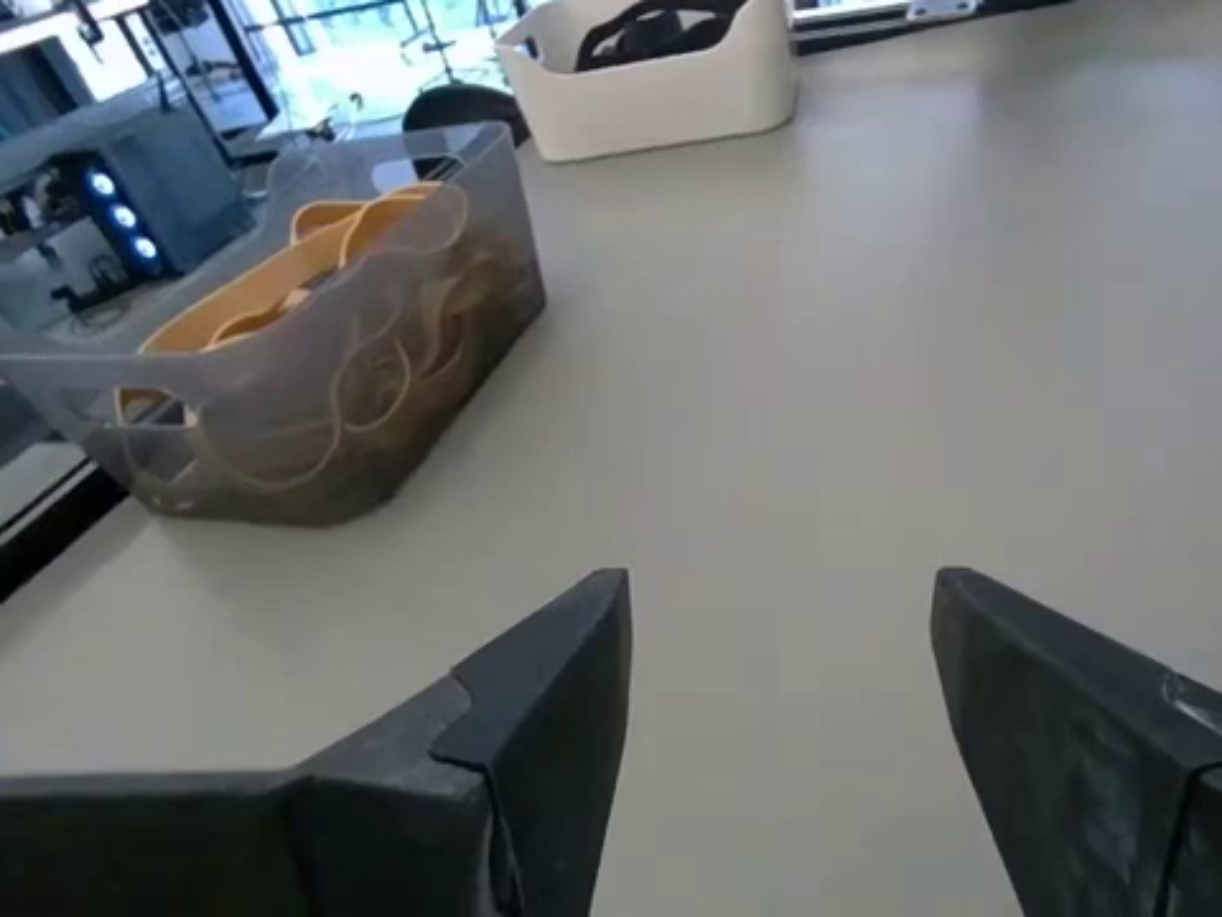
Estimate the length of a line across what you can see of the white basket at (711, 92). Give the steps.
Actual span: about 18.2 cm
Edge pixels: (512, 87), (790, 52)
Span in the image = sqrt((790 - 512)^2 + (87 - 52)^2) = 280 px
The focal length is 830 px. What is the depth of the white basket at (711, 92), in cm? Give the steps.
Depth = focal length * actual span / span in the image = 830 * 18.2 / 280 = 54.0 cm
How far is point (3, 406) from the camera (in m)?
2.41
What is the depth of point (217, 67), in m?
3.50
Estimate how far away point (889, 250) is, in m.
0.38
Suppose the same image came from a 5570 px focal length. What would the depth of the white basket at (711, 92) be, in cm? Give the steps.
Depth = focal length * actual span / span in the image = 5570 * 18.2 / 280 = 362.1 cm
